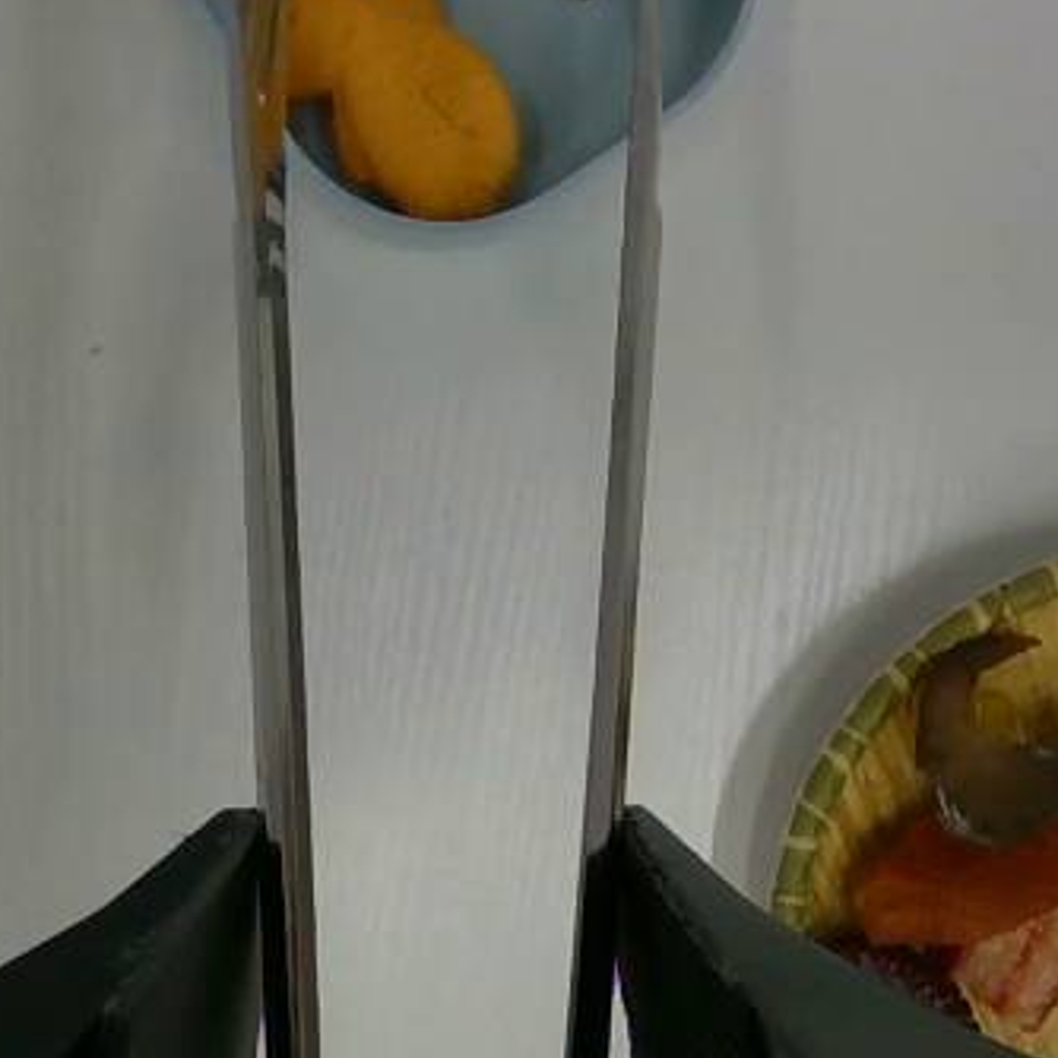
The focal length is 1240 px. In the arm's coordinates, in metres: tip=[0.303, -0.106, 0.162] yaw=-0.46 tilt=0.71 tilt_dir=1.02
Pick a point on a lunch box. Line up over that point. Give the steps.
Lunch box: pixel (701, 14)
Where the gripper would land: (390, 661)
Gap right in the picture ≈ 0.067 m
Gap up in the picture ≈ 0.142 m
Picture right, in the arm's axes = (cos(yaw), sin(yaw)) = (cos(-0.46), sin(-0.46)) = (0.896, -0.444)
Picture up, in the arm's axes = (-sin(yaw), cos(yaw)) = (0.444, 0.896)
Move = gap right × picture right + gap up × picture up = 0.067 × (0.896, -0.444) + 0.142 × (0.444, 0.896) = (0.123, 0.097) m
New position = tip + move = (0.303, -0.106) + (0.123, 0.097) = (0.426, -0.009) m
Length of the move = √(0.123² + 0.097²) = 0.157 m
Lined up already (within 0.02 m)? 0.157 ≥ 0.02, so no
